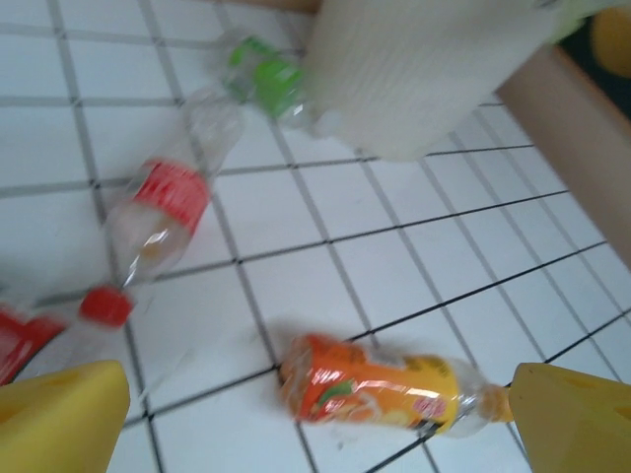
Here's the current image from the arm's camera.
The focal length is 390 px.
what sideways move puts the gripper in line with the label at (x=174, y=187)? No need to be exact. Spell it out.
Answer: One hundred eight millimetres to the left
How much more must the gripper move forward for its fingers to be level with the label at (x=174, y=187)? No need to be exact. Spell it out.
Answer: Two hundred twelve millimetres
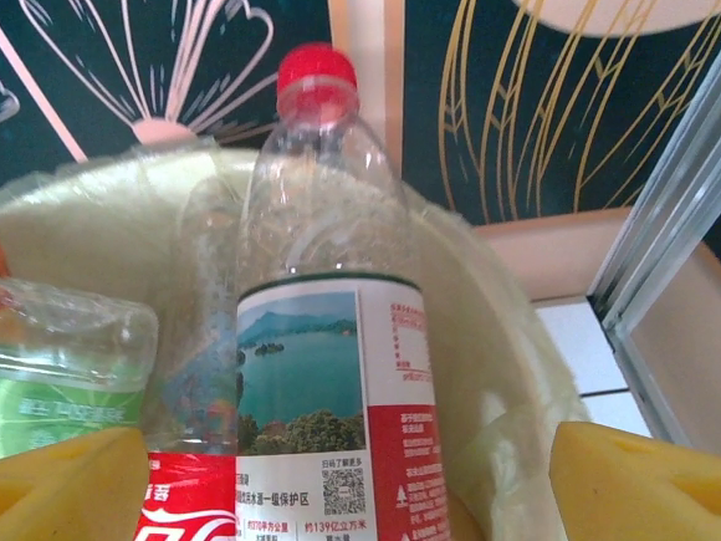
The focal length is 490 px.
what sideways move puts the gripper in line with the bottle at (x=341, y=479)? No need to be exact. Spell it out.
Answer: One millimetre to the left
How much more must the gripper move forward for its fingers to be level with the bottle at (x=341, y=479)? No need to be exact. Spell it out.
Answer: Eighteen millimetres
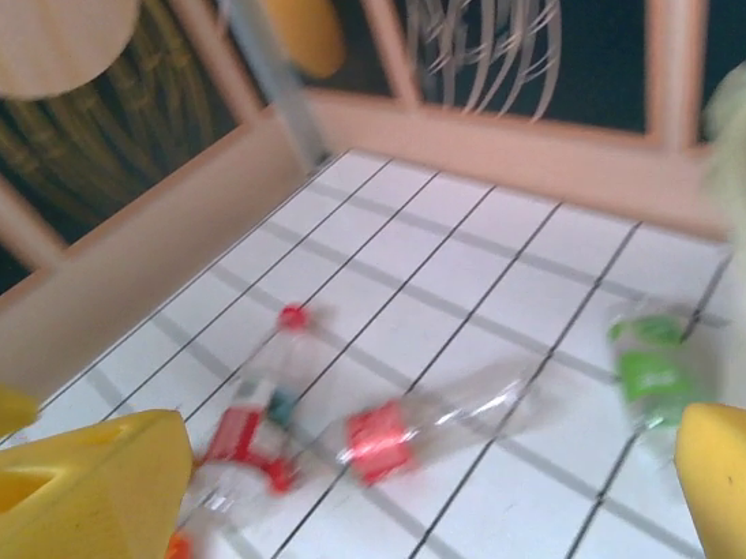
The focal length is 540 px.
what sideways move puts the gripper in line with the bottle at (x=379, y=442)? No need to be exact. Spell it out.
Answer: Thirty-five millimetres to the left
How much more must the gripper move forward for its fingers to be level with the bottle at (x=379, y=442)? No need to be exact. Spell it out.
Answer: Two hundred forty-nine millimetres
